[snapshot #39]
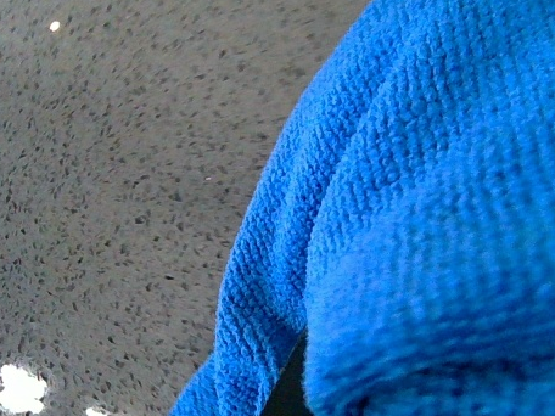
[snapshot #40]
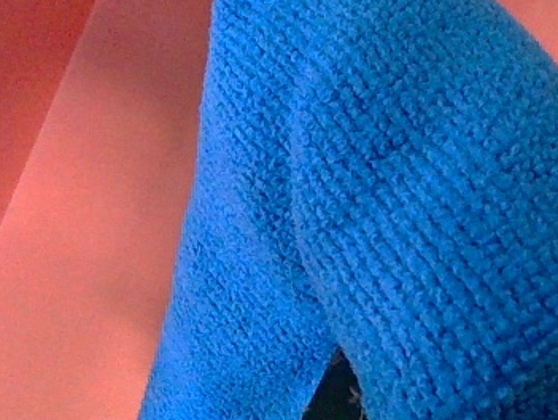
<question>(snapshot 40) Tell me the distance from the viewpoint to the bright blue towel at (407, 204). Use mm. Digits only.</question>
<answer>75</answer>
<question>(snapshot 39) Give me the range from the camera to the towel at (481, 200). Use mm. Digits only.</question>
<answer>59</answer>
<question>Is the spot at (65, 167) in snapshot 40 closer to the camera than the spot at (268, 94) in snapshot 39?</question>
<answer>No</answer>
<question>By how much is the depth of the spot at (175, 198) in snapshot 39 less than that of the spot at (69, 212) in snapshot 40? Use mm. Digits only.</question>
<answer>93</answer>
